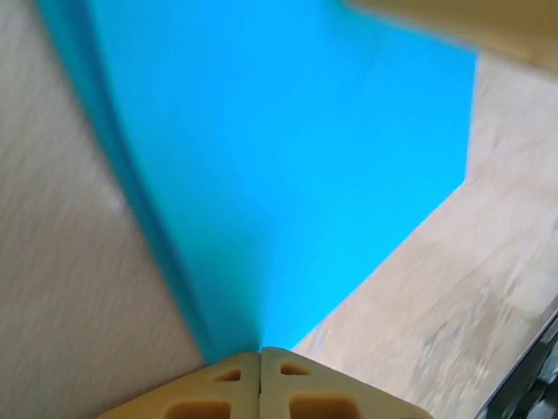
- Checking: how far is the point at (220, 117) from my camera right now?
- About 6.4 centimetres.
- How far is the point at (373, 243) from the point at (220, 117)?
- About 6.1 centimetres.
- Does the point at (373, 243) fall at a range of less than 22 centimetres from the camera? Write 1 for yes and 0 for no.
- 1
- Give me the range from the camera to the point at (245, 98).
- About 6.6 centimetres.
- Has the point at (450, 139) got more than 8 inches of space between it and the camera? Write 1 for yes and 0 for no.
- 0
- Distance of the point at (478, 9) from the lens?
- About 5.3 centimetres.
